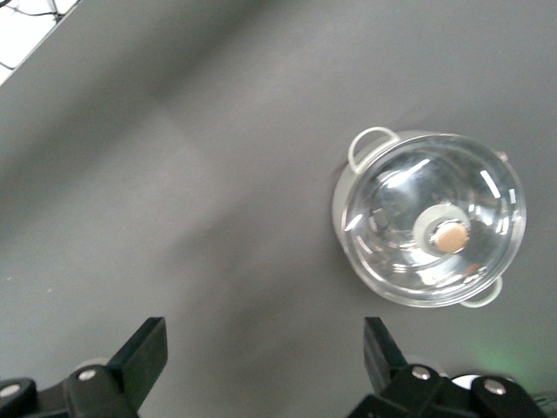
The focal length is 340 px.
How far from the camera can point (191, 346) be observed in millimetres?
650

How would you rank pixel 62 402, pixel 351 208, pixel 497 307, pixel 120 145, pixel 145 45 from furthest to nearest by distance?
pixel 497 307 > pixel 120 145 > pixel 145 45 > pixel 351 208 > pixel 62 402

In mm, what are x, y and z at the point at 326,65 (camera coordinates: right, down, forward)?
(73, -231, 536)

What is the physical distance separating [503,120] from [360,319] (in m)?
0.417

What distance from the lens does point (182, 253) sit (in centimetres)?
61.2

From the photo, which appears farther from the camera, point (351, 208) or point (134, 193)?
point (134, 193)

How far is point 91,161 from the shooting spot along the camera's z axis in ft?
1.910

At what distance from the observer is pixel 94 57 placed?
547 mm

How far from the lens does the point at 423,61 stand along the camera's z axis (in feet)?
1.733

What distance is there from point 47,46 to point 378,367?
26.69 inches

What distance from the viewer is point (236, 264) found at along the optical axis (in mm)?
612

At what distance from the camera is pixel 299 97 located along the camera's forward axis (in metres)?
0.547

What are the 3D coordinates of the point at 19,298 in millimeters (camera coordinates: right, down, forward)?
(-503, 169, 642)

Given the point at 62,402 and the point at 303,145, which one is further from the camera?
the point at 303,145

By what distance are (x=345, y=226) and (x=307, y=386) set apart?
376mm

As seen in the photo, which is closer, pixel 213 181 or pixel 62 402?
pixel 62 402

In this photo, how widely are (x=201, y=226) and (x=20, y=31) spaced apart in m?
0.430

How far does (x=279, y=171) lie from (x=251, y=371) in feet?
1.292

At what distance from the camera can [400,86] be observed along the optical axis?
537mm

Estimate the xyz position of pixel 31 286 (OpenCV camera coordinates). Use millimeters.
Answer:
(-475, 144, 636)

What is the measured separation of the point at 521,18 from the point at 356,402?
2.380ft

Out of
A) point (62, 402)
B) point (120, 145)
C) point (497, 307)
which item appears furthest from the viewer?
point (497, 307)

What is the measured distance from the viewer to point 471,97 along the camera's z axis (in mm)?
536
